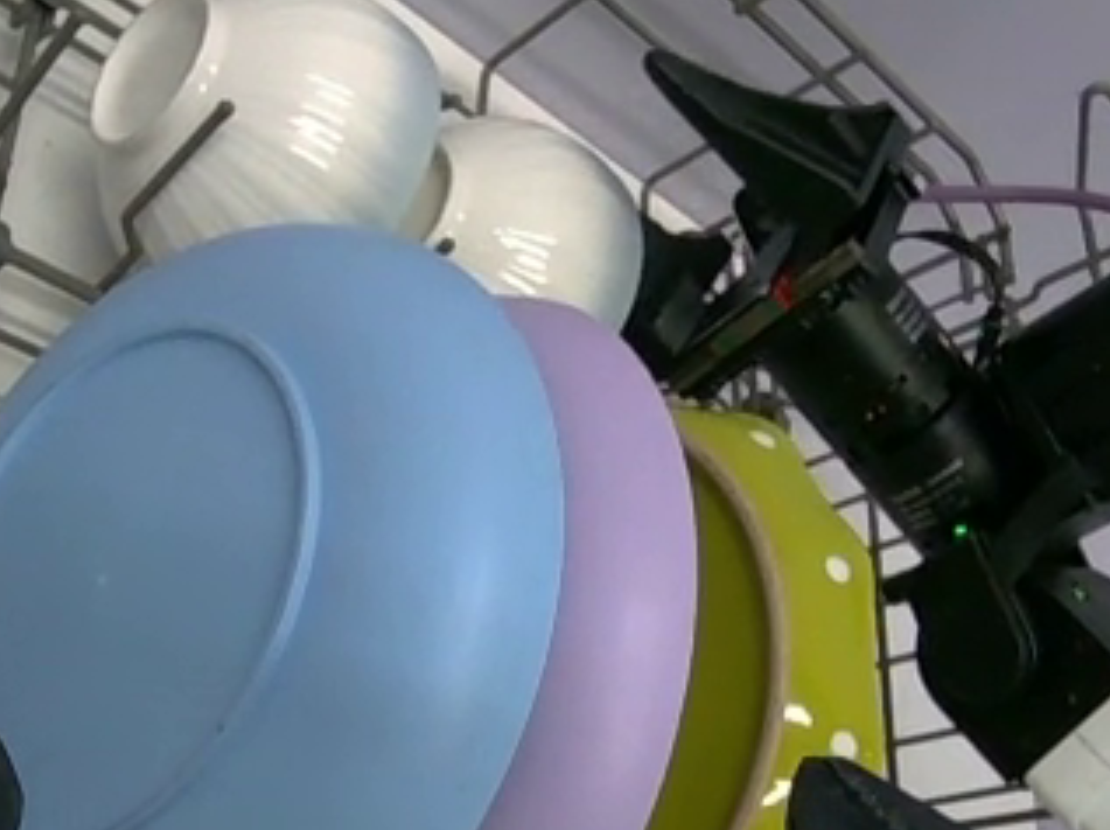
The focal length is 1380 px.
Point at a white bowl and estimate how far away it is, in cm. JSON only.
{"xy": [334, 85], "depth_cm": 39.6}
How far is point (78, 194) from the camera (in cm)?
46.9
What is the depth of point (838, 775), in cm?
13.7
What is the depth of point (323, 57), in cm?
39.7
